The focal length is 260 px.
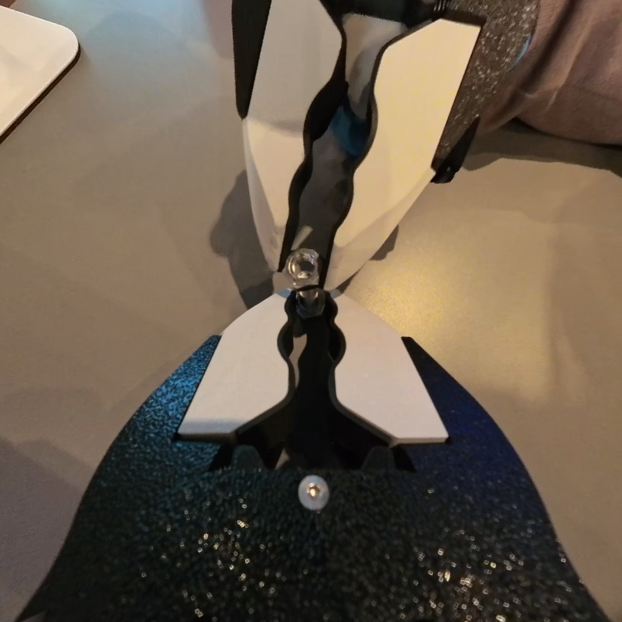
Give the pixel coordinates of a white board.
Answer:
[30,67]

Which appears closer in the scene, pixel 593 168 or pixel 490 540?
pixel 490 540

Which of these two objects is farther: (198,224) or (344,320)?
(198,224)

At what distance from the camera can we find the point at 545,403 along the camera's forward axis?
0.137m

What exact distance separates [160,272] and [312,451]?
0.438 feet

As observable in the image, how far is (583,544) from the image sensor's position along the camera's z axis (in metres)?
0.120

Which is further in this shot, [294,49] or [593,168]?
[593,168]

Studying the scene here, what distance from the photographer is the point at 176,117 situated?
189mm

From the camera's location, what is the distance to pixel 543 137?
0.603 feet

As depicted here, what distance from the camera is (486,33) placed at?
0.260ft

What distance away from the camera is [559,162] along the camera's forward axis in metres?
0.178

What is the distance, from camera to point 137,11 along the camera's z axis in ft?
0.723

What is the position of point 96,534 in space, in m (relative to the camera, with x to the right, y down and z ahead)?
(-0.039, 0.040, 0.047)

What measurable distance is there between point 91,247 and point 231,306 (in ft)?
0.320

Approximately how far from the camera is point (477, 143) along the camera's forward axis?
0.183m

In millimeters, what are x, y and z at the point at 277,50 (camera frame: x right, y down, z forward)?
(-11, -88, 88)

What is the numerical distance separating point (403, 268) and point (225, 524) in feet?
0.483

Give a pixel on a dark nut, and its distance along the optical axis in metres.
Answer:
(308, 304), 0.129 metres

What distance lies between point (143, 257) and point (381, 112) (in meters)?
0.149
